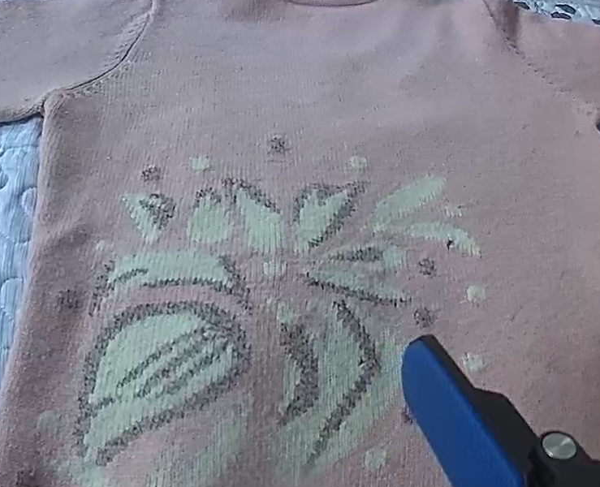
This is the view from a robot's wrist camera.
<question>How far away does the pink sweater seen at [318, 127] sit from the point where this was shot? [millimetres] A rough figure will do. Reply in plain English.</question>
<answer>In this image, the depth of the pink sweater seen at [318, 127] is roughly 348 mm.</answer>
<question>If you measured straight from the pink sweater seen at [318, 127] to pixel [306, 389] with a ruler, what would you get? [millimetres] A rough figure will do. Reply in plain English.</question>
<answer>Going straight from the pink sweater seen at [318, 127] to pixel [306, 389] covers 186 mm.</answer>
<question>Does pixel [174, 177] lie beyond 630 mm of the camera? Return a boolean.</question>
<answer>false</answer>
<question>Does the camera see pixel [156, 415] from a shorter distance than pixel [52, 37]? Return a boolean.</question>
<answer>true</answer>
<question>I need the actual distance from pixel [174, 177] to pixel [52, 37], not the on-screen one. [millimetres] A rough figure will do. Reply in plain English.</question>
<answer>Straight-line distance, pixel [174, 177] to pixel [52, 37]: 188 mm.</answer>
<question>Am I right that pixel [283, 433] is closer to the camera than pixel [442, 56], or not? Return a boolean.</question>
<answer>true</answer>
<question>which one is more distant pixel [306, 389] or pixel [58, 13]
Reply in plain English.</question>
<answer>Comparing pixel [58, 13] and pixel [306, 389], the more distant object is pixel [58, 13].</answer>
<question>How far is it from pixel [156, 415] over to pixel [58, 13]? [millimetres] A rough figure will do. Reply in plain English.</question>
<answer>The distance of pixel [156, 415] from pixel [58, 13] is about 354 mm.</answer>
